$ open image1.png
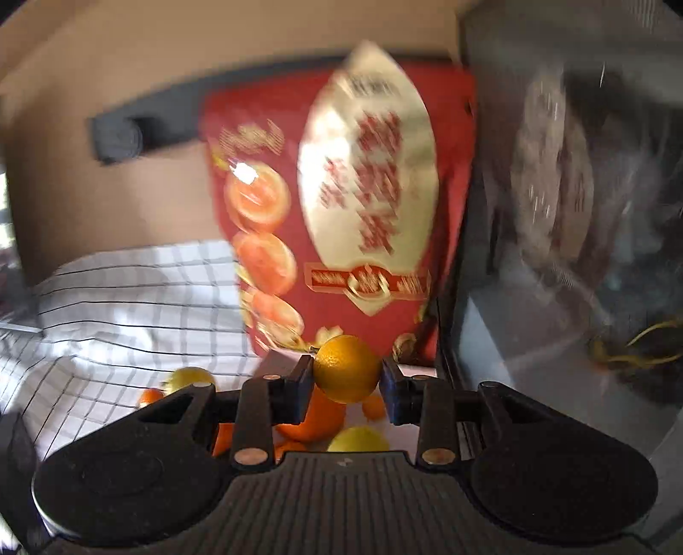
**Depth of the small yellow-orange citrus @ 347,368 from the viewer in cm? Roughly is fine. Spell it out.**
twelve centimetres

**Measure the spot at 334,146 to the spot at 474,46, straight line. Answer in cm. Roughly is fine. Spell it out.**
sixteen centimetres

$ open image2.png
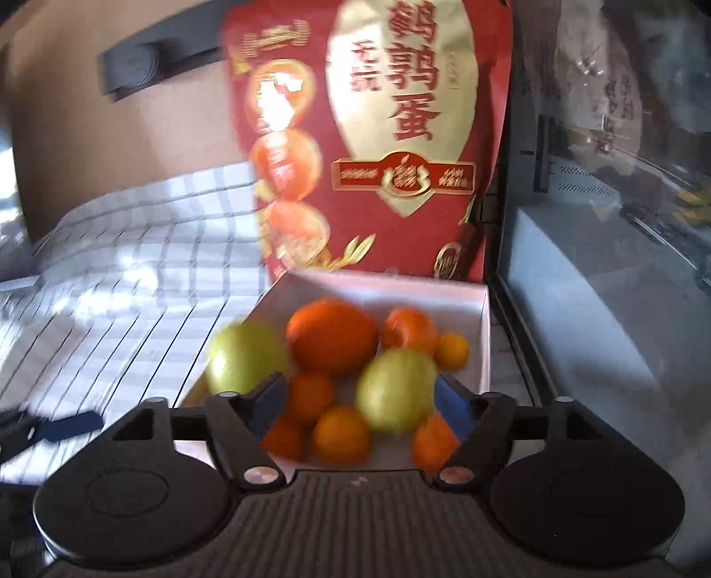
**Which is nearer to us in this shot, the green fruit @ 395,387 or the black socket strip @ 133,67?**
the green fruit

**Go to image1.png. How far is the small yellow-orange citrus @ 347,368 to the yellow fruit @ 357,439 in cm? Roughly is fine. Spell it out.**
seventeen centimetres

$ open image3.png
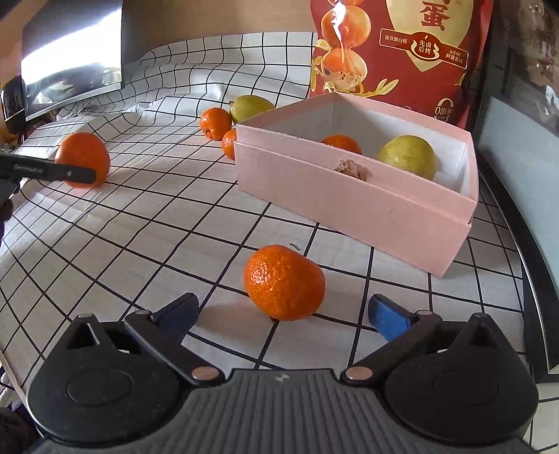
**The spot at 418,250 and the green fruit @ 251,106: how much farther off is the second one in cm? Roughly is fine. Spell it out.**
fifteen centimetres

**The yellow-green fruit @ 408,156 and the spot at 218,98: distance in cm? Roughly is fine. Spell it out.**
thirty-six centimetres

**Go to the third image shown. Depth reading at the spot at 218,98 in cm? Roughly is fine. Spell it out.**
forty-two centimetres

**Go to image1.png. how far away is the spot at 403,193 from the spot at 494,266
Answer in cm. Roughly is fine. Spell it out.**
sixteen centimetres

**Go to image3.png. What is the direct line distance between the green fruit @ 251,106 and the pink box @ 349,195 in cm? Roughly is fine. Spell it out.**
twenty-two centimetres

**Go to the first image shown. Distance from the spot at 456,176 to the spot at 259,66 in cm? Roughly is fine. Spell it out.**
twenty-five centimetres

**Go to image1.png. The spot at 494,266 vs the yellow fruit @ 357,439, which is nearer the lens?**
the yellow fruit @ 357,439

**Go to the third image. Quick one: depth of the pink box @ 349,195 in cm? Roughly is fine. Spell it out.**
eighteen centimetres

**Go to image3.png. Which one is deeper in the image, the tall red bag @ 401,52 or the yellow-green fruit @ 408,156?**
the tall red bag

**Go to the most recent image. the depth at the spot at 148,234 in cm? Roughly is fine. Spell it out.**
twenty-one centimetres

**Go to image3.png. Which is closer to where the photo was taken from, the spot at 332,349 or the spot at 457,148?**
the spot at 332,349

